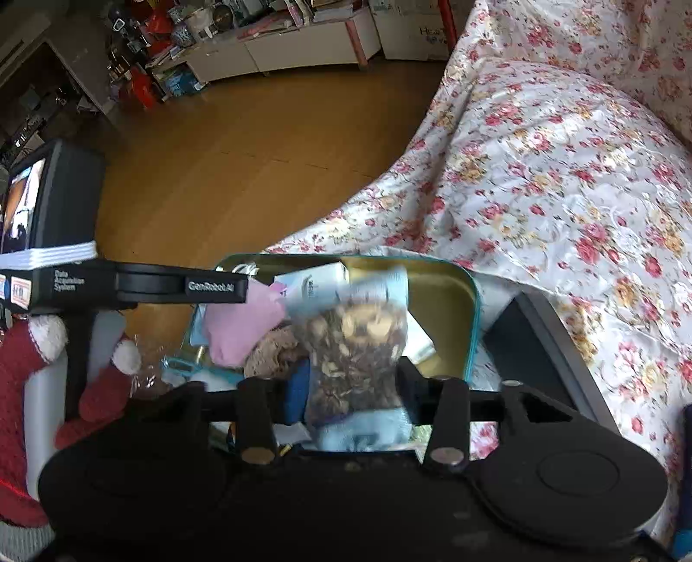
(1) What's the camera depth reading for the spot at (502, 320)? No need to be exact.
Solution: 0.22 m
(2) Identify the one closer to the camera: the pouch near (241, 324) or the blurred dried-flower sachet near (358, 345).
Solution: The blurred dried-flower sachet
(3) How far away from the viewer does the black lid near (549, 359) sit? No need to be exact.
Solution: 0.18 m
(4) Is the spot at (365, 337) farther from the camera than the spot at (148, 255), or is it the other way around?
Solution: The spot at (148, 255)
